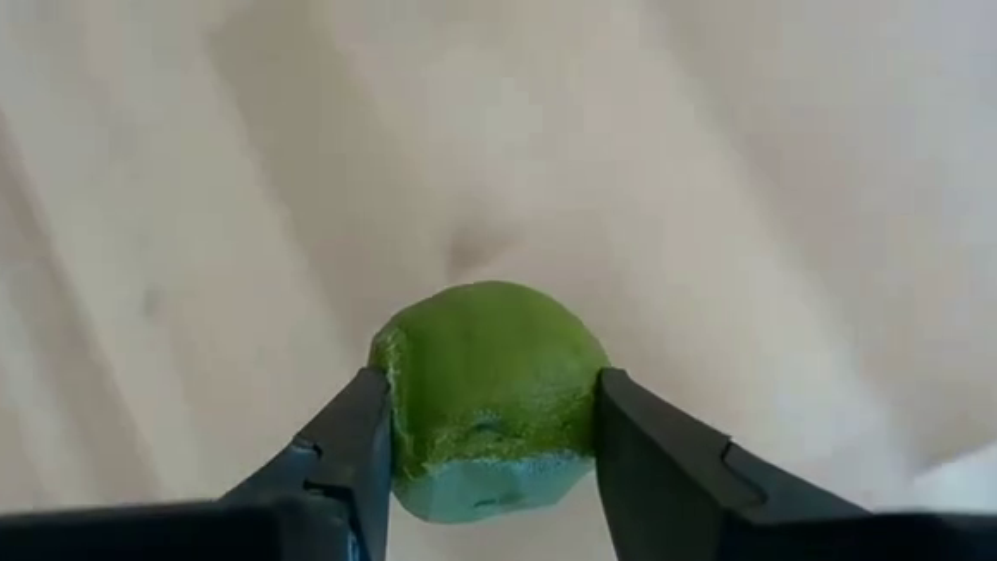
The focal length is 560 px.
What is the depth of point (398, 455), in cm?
8.0
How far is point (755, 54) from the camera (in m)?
0.17
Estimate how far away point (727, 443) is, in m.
0.07
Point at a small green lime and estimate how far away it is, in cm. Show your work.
Pixel: (489, 357)
Edge pixels: (475, 285), (516, 510)
Size in the image = √((516 - 475)² + (510 - 285)²) = 229 px
Real size ≈ 4.5 cm
Distance from the camera = focal length × real size / size in the image = 560 × 4.5 / 229 = 11.0 cm
